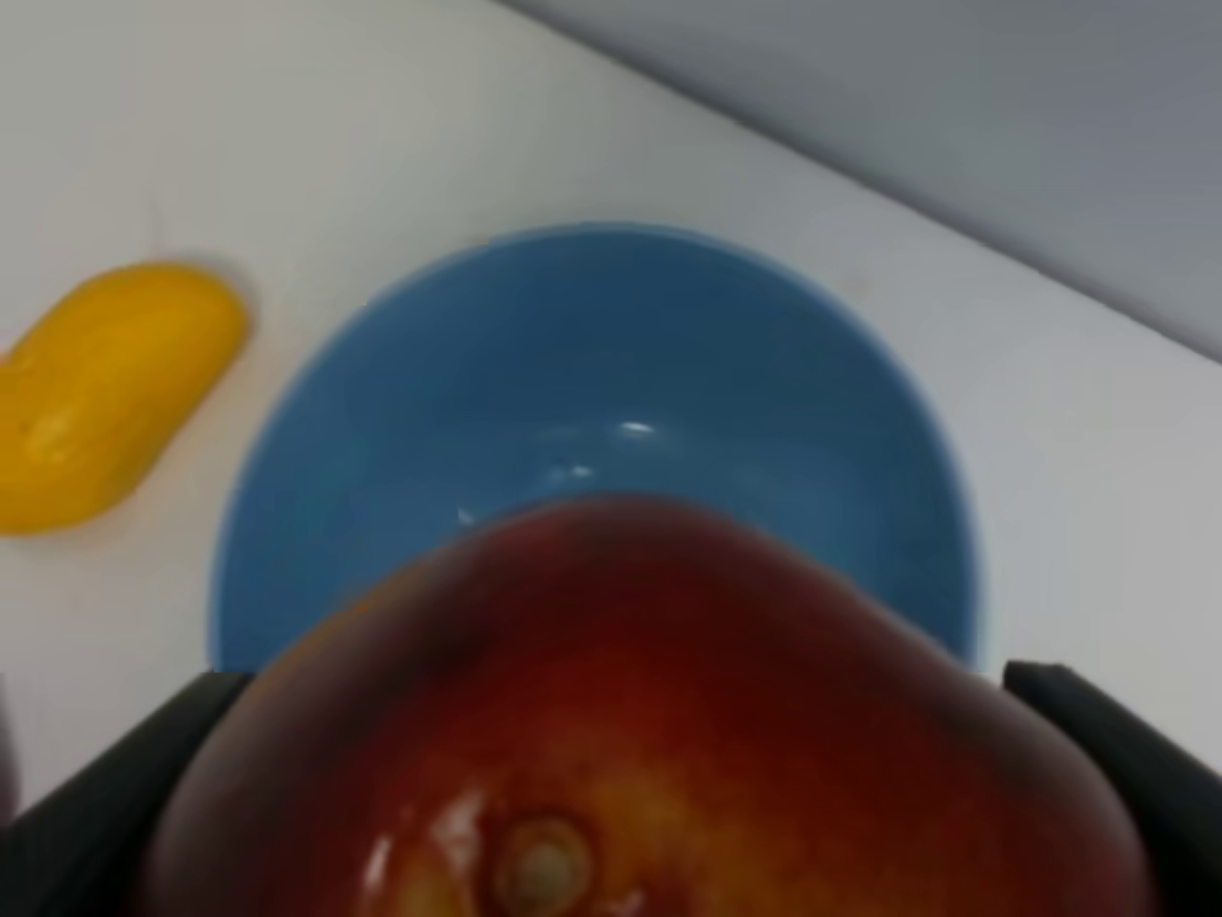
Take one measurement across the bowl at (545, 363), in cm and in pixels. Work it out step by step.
Physical size ≈ 19.6 cm
Opposite edges: (254, 449), (941, 440)
Size in the image = √((941 - 254)² + (449 - 440)²) = 687 px
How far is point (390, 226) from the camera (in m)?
0.445
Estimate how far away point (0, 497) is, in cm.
39.3
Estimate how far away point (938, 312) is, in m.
0.390
